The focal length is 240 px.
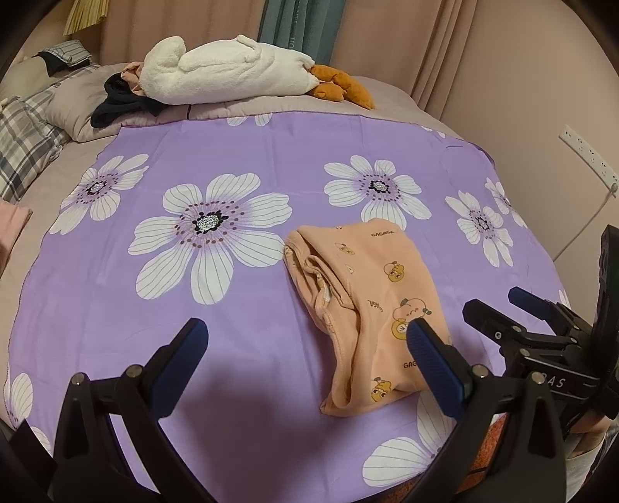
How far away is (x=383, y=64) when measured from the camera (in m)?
1.028

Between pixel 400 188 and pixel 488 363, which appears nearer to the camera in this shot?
pixel 488 363

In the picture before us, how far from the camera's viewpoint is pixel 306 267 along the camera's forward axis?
0.825 feet

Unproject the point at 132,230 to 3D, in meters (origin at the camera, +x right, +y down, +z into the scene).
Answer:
(-0.264, -0.034, 0.279)

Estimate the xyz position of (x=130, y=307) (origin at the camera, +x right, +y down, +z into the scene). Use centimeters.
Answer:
(-20.5, 6.3, 21.0)

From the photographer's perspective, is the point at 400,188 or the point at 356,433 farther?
the point at 400,188

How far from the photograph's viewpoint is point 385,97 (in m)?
0.927

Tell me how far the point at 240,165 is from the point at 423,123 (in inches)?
26.86

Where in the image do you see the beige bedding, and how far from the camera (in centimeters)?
(240,106), 53.3 centimeters

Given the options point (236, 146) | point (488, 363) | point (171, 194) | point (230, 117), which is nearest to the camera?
point (488, 363)

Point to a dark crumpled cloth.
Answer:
(120, 101)

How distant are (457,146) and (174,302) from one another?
90.3 centimetres

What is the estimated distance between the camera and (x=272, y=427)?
170 millimetres

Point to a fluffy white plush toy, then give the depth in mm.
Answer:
(228,70), 434 mm

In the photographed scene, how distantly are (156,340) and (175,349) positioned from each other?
0.542 feet

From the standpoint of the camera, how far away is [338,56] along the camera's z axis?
99.6 centimetres

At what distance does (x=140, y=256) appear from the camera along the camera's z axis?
256 mm

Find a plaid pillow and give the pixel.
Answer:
(23,143)

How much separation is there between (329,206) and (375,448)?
351 mm

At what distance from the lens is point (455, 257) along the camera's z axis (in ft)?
1.209

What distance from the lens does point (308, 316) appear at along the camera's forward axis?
9.97 inches
